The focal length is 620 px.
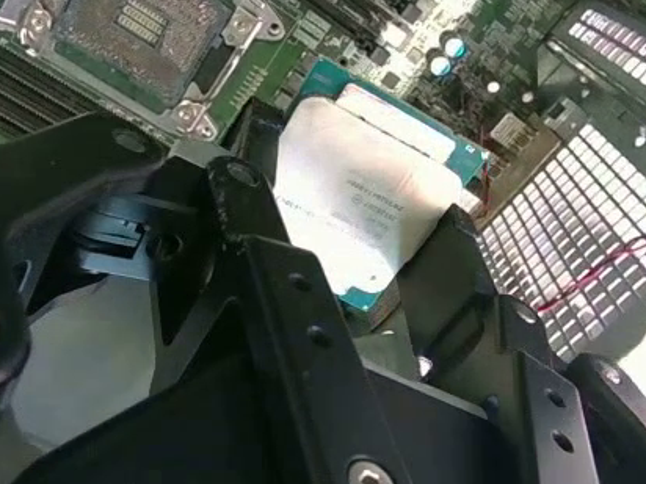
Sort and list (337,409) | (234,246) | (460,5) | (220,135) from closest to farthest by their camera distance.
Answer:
(337,409) < (234,246) < (460,5) < (220,135)

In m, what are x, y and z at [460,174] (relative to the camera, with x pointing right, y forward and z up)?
(0.032, 0.144, 0.016)

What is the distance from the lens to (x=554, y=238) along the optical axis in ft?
0.73

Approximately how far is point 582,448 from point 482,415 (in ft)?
0.05

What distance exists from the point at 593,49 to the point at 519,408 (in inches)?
6.97

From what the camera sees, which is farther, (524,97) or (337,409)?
(524,97)

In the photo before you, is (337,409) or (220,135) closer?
(337,409)

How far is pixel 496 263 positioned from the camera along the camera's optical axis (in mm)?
245

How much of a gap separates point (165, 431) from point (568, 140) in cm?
22.0

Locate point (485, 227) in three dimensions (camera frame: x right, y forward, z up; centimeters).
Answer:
(6.9, 26.7, 0.6)

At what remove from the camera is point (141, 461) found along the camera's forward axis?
65 millimetres

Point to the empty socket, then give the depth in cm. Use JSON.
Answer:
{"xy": [134, 16], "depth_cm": 25.2}

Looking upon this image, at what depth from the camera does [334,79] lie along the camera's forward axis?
0.13 m

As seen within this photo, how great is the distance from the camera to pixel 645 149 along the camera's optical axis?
20.4 cm

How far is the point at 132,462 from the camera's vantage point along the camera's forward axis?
6.4 cm

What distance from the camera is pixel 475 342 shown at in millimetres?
122

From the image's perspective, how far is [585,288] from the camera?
0.635ft

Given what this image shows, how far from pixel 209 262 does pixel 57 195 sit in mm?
28
